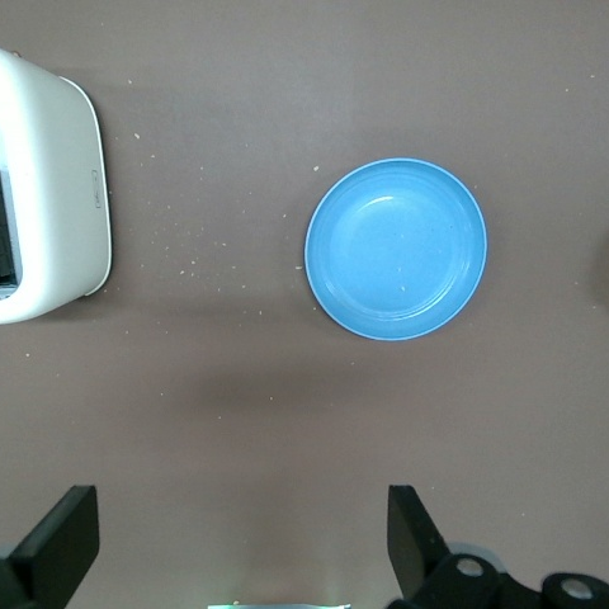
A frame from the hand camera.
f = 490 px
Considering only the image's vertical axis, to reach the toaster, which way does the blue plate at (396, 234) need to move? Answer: up
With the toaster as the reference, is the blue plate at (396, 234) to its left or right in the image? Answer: right
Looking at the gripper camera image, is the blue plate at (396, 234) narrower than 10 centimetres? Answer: No
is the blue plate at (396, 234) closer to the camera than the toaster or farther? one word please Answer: farther
